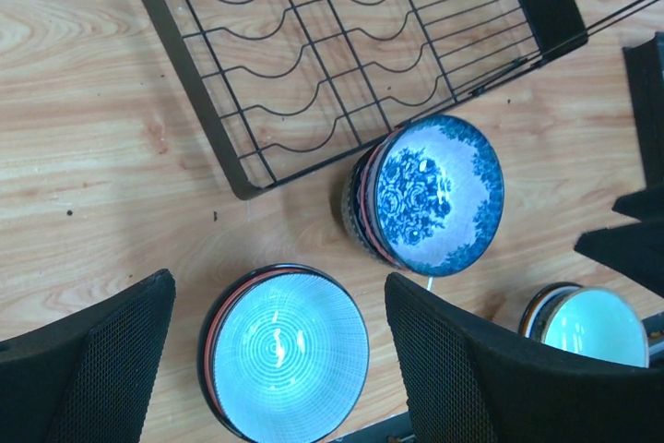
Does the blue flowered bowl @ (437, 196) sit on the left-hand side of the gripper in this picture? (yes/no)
No
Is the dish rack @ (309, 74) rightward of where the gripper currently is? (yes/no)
Yes
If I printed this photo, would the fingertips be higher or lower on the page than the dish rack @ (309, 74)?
The fingertips are lower in the photo.
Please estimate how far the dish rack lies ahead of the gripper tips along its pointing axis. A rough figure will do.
0.27 m or so.
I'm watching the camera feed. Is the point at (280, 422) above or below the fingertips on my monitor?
The point at (280, 422) appears below the fingertips in the photo.
